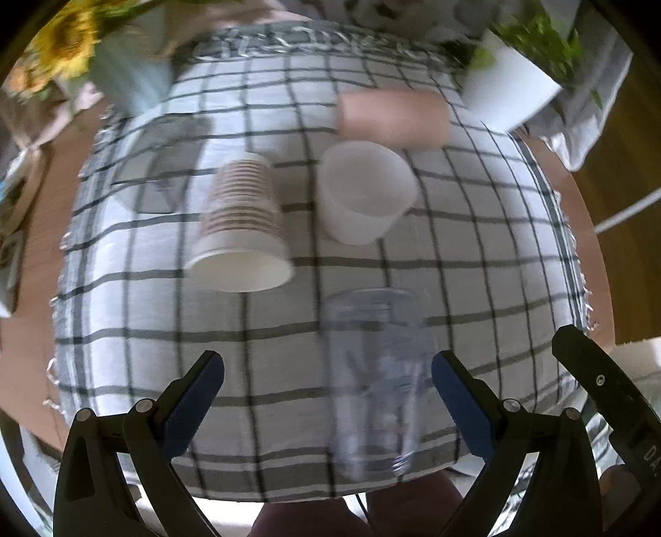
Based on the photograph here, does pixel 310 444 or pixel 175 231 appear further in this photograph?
pixel 175 231

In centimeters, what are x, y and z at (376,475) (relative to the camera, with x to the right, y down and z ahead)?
(4.4, 17.3, 17.2)

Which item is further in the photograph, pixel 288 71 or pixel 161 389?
pixel 288 71

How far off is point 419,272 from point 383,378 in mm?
100

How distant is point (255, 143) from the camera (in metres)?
0.238

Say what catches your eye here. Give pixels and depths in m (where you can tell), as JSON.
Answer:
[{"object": "checked paper cup", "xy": [241, 231], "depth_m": 0.143}, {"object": "clear plastic cup", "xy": [374, 380]}, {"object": "white cup", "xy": [366, 192], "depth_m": 0.164}, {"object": "checked cloth", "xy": [474, 231], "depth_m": 0.242}, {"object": "dark clear cup", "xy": [161, 165]}, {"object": "pink cup", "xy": [392, 117], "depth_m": 0.204}]

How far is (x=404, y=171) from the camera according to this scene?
171 millimetres

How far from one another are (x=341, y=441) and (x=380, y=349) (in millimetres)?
86

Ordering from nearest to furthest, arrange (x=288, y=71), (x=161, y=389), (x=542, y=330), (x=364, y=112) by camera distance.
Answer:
(x=161, y=389), (x=364, y=112), (x=542, y=330), (x=288, y=71)

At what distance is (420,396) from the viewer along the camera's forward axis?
0.633 ft

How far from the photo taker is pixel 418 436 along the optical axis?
0.185 meters

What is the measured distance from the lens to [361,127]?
0.211 m

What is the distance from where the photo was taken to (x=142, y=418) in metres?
0.055

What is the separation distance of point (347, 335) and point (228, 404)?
11.4 centimetres

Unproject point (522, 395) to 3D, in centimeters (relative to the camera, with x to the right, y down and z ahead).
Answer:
(22.3, 13.2, 20.2)

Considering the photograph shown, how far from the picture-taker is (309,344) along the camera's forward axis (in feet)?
0.646

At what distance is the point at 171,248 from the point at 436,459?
1.045ft

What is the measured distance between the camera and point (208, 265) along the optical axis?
0.154m
